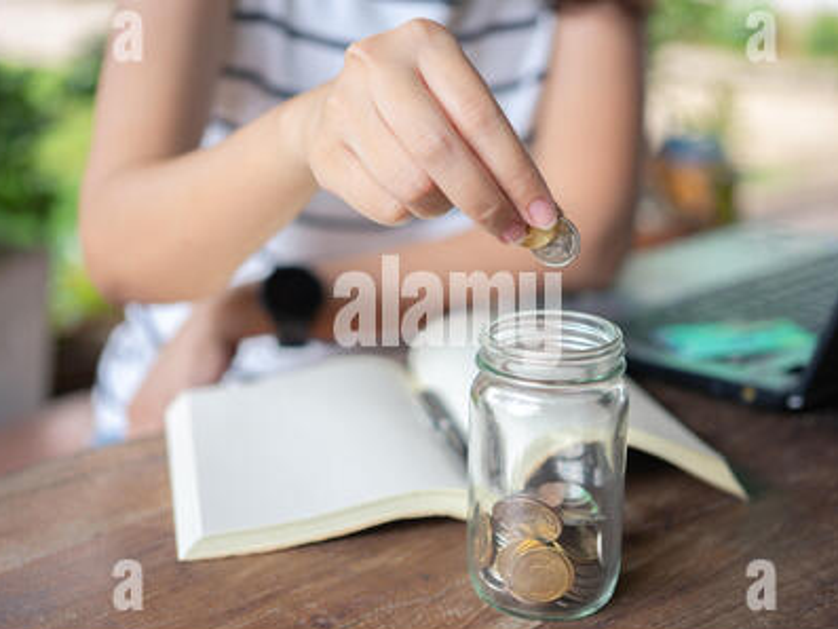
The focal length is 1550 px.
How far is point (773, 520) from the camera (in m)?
0.724
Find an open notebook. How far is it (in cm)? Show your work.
Pixel: (349, 452)
Opposite edges: (172, 469), (716, 452)
Apparent size = √((716 - 172)² + (469 - 452)²) = 544 px
True size ≈ 26.2 cm
Depth = focal length × true size / apparent size = 1550 × 26.2 / 544 = 74.7 cm
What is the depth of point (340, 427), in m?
0.769
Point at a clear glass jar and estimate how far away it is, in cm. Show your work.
Pixel: (547, 465)
Opposite edges: (541, 617), (554, 313)
Apparent size = √((554 - 541)² + (617 - 313)²) = 304 px
True size ≈ 13.2 cm
Depth = focal length × true size / apparent size = 1550 × 13.2 / 304 = 67.3 cm
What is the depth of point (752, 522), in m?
0.722
